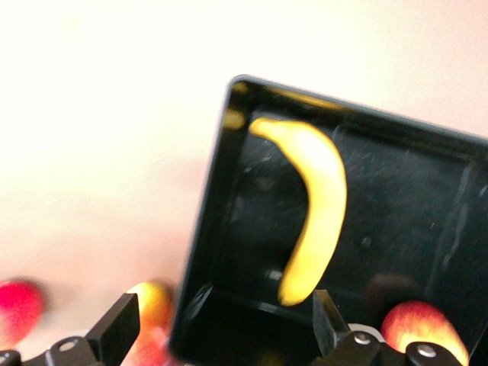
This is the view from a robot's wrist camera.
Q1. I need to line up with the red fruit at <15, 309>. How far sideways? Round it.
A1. Left 25 centimeters

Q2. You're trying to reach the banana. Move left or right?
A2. Right

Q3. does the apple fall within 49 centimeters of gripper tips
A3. Yes

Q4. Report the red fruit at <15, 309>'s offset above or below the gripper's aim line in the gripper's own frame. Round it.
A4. Down 9 centimeters

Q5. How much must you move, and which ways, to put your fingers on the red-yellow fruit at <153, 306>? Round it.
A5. Left 9 centimeters; down 8 centimeters; forward 15 centimeters

